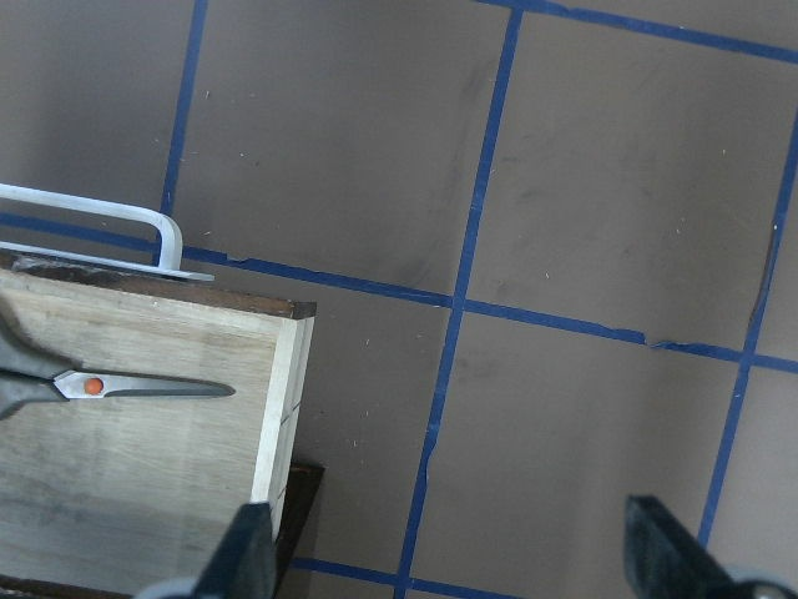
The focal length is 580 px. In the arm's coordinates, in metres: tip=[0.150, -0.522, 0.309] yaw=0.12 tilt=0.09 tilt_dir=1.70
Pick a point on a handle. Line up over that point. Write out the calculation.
Handle: at (18, 389)
Spot straight below the gripper: (420, 365)
Offset right in the image ≈ -0.241 m
Offset up in the image ≈ 0.008 m (measured parallel to the ground, though from here the point appears below the landing spot)
Image right, in the arm's axes = (cos(yaw), sin(yaw)) = (cos(0.12), sin(0.12)) = (0.993, 0.120)
Image up, in the arm's axes = (-sin(yaw), cos(yaw)) = (-0.120, 0.993)
Move = offset right × image right + offset up × image up = -0.241 × (0.993, 0.120) + 0.008 × (-0.120, 0.993) = (-0.240, -0.021) m
Target = tip + move = (0.150, -0.522) + (-0.240, -0.021) = (-0.090, -0.543) m
Distance to move = √((-0.240)² + (-0.021)²) = 0.241 m
Lined up before the move (within 0.02 m)? 0.241 ≥ 0.02, so no
